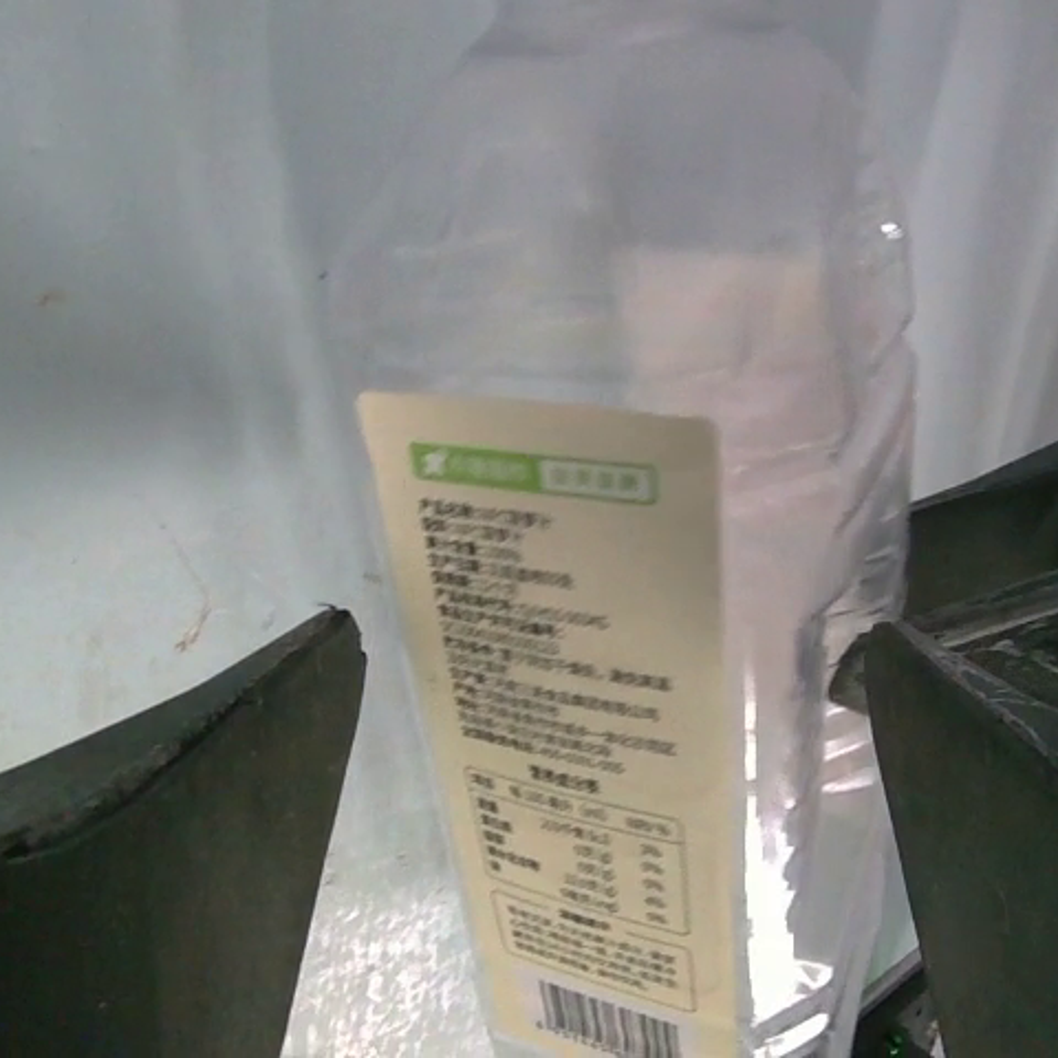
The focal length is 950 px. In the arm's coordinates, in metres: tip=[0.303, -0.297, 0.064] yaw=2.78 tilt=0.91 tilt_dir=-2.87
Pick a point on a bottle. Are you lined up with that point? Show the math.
Bottle: pixel (543, 221)
Spot straight below the gripper: (403, 545)
Offset right in the picture ≈ 0.034 m
Offset up in the picture ≈ 0.059 m
Picture right, in the arm's axes = (cos(yaw), sin(yaw)) = (cos(2.78), sin(2.78)) = (-0.935, 0.354)
Picture up, in the arm's axes = (-sin(yaw), cos(yaw)) = (-0.354, -0.935)
Move = offset right · picture right + offset up · picture up = 0.034 · (-0.935, 0.354) + 0.059 · (-0.354, -0.935) = (-0.053, -0.043) m
Target = tip + move = (0.303, -0.297) + (-0.053, -0.043) = (0.250, -0.340) m
Length of the move = √((-0.053)² + (-0.043)²) = 0.068 m
Lined up (within 0.02 m)? 0.068 ≥ 0.02, so no
